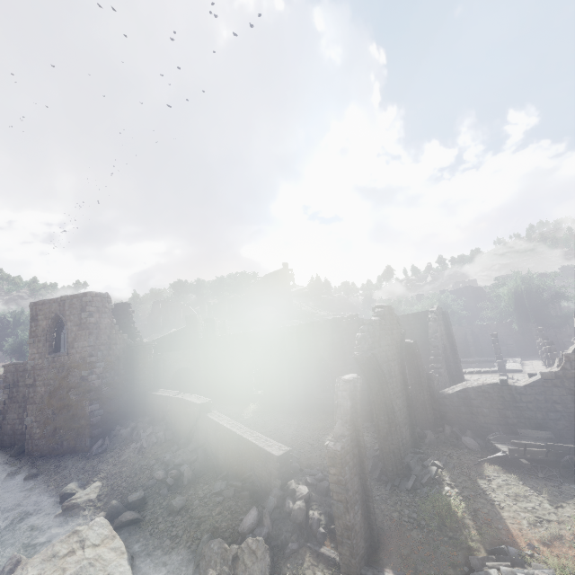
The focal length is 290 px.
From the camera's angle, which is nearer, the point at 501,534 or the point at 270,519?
the point at 501,534

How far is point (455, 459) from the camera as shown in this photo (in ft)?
46.1

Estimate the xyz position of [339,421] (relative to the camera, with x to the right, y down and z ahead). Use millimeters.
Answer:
(1847, 4803, 10281)

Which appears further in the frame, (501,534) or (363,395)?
(363,395)

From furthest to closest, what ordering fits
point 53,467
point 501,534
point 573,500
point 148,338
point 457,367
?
1. point 148,338
2. point 457,367
3. point 53,467
4. point 573,500
5. point 501,534

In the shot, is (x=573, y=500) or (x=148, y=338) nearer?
(x=573, y=500)

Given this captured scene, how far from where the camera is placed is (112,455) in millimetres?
18391

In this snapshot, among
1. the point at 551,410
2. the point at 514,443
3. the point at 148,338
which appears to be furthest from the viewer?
the point at 148,338

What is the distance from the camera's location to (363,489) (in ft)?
32.6

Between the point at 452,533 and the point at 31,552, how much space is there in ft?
56.9

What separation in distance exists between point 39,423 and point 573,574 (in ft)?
96.6

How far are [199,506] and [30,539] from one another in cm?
804

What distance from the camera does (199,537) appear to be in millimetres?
11508

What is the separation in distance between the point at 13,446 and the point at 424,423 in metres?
31.2

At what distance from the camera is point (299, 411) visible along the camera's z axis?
899 inches

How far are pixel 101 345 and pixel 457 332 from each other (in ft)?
146

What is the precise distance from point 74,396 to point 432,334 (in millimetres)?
27160

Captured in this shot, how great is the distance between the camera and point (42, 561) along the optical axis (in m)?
8.89

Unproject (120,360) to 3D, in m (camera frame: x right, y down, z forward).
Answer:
(-13.60, 5.97, 23.45)

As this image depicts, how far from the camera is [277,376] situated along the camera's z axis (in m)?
25.5

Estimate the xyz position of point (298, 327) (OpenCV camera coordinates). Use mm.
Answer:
(951, 3385, 24344)

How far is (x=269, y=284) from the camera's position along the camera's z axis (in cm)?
6488

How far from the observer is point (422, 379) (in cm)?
1745
